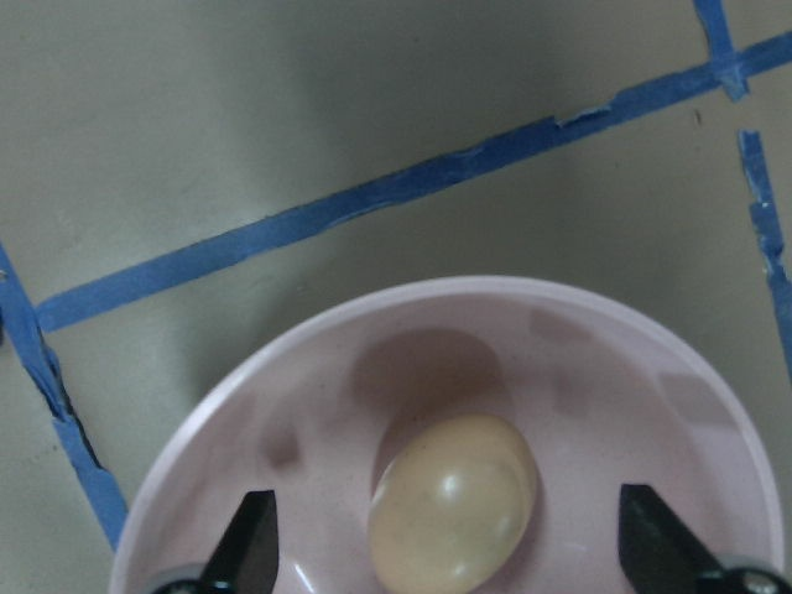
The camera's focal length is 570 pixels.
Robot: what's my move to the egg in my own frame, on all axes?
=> 2 mm right, then 1 mm up, then 1 mm back
